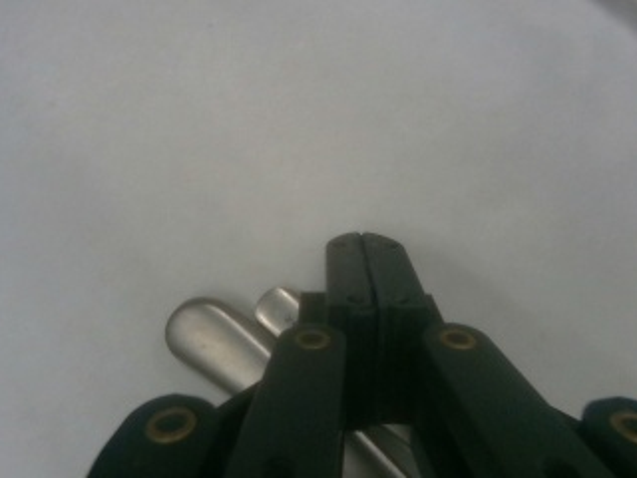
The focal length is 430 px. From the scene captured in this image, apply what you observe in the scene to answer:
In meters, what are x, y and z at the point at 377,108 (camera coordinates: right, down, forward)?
(0.017, -0.037, 0.123)

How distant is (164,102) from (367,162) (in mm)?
66

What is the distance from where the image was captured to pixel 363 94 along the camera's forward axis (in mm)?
125

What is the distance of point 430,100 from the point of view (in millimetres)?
122

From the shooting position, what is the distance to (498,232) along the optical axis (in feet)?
0.365

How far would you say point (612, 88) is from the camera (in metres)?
0.115

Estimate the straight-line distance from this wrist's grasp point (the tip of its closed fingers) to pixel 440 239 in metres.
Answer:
0.024

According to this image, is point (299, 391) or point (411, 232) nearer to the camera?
point (299, 391)

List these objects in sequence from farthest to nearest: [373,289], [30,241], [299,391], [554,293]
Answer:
[30,241], [554,293], [373,289], [299,391]

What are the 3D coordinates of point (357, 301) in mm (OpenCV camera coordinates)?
(7, 11, 77)

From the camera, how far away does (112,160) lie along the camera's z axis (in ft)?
0.432

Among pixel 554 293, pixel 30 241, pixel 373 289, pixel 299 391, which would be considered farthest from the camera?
pixel 30 241

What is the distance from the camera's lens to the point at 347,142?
0.401 feet

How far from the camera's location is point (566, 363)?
10.2cm

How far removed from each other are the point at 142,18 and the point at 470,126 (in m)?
0.110

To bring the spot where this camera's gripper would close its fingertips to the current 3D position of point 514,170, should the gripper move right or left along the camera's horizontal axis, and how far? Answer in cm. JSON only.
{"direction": "right", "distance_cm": 4.2}

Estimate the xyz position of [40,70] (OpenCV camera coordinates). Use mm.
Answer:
(-92, -56, 143)

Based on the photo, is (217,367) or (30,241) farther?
(30,241)

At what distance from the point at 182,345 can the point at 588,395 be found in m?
0.094

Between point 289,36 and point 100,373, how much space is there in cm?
11.2

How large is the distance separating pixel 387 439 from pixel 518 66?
0.341 ft

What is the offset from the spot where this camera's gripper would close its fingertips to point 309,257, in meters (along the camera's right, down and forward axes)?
(-0.012, -0.004, 0.004)

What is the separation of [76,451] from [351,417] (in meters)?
0.082

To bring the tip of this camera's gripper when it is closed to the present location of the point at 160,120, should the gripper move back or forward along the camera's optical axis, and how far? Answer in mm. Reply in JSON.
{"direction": "forward", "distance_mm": 20}

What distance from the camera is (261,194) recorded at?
122 millimetres

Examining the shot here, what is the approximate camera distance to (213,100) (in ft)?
0.430
